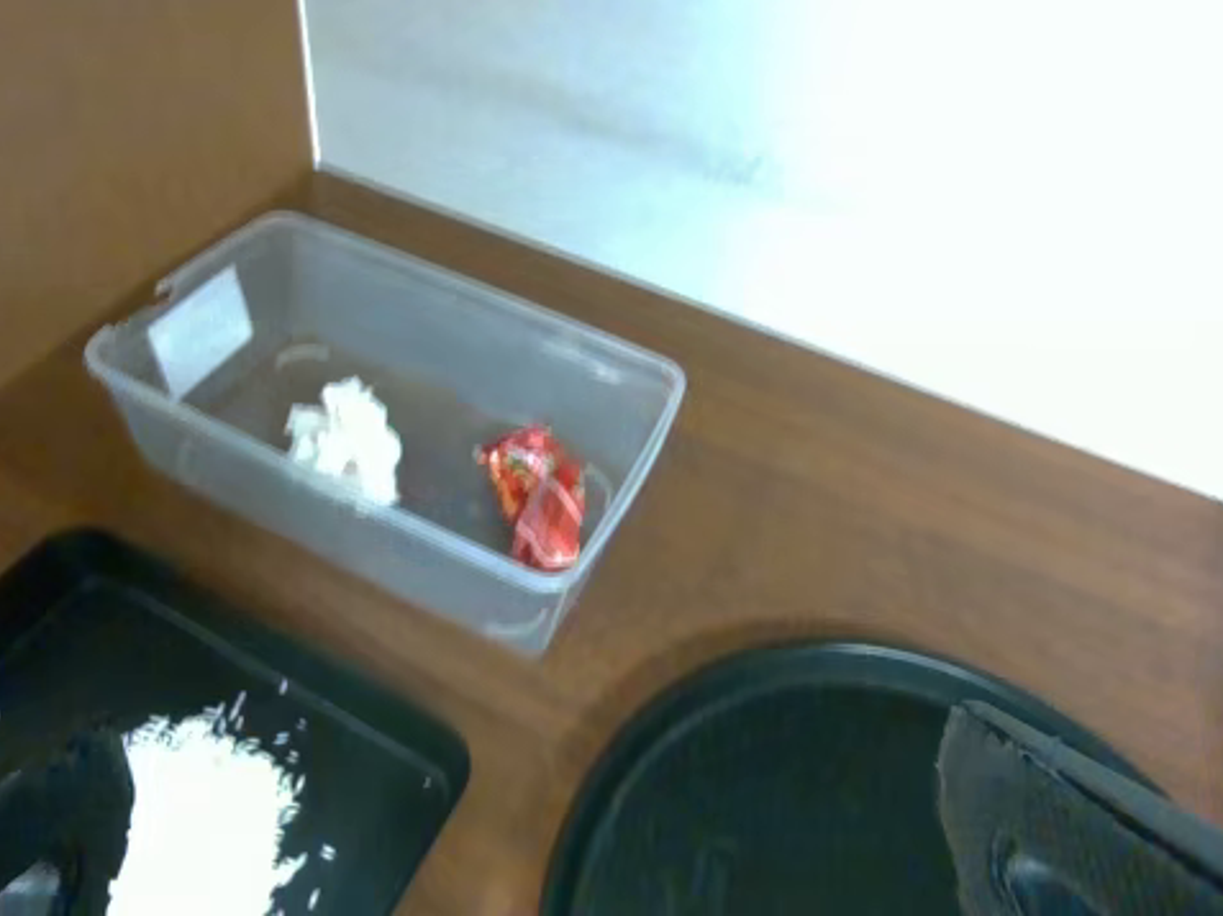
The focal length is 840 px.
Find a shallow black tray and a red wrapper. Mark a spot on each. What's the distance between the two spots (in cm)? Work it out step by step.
Shallow black tray: pixel (91, 645), depth ≈ 45.0 cm
Red wrapper: pixel (534, 475), depth ≈ 53.0 cm
Offset across the image ≈ 25.7 cm
Depth offset = 53.0 − 45.0 = 8.0 cm
Distance = √(offset across the image² + depth offset²) = √(25.7² + 8.0²) = 26.9 cm
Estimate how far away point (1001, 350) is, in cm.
62.5
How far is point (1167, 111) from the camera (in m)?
0.48
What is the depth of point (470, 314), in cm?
55.8
